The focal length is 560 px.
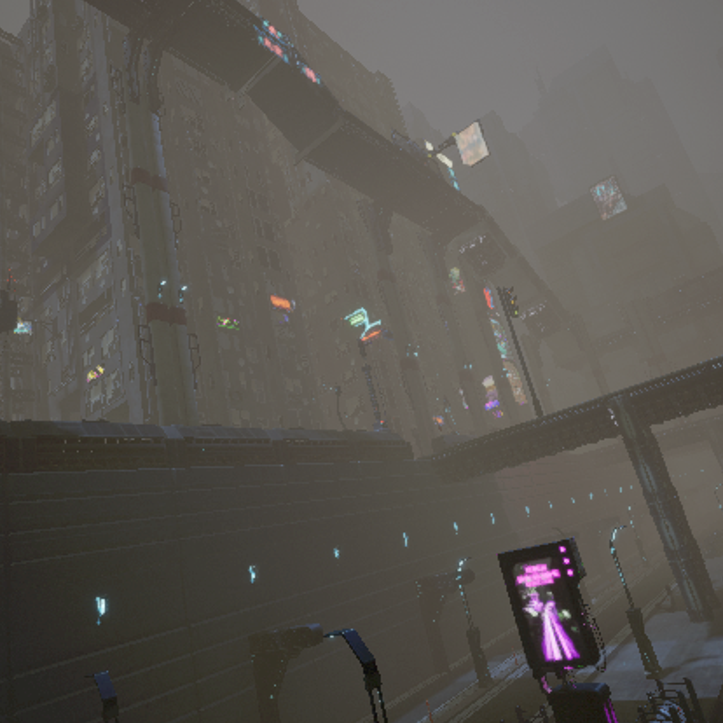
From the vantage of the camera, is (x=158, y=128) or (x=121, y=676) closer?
(x=121, y=676)

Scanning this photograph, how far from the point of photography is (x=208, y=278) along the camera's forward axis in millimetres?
41909

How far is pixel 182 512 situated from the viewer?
74.0 feet

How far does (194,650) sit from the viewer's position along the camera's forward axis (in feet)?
68.2

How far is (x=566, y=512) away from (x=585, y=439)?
24.6 metres

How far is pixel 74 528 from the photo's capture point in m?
19.0

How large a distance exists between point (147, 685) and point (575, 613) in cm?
1421

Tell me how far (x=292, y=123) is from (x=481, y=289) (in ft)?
110

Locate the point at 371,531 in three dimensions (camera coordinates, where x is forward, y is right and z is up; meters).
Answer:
(30.90, 0.54, -9.43)

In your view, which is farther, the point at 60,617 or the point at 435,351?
the point at 435,351

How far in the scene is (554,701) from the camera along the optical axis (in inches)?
599

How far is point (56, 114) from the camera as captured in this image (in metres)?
43.7

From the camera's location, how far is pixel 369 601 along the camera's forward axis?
2845 cm

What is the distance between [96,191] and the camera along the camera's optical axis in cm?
4141

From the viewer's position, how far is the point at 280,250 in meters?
50.5

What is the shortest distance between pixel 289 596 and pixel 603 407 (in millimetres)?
19713

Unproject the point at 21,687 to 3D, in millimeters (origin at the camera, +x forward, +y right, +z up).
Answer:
(16265, -9891, -9481)

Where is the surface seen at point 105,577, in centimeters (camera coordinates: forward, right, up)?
(1939, -887, -747)

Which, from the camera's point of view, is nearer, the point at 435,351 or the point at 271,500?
the point at 271,500

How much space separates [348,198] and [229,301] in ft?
96.0

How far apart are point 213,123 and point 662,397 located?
4507 centimetres

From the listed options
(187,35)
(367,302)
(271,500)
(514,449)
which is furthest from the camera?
(367,302)

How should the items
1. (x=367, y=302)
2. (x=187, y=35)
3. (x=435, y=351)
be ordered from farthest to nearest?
1. (x=435, y=351)
2. (x=367, y=302)
3. (x=187, y=35)
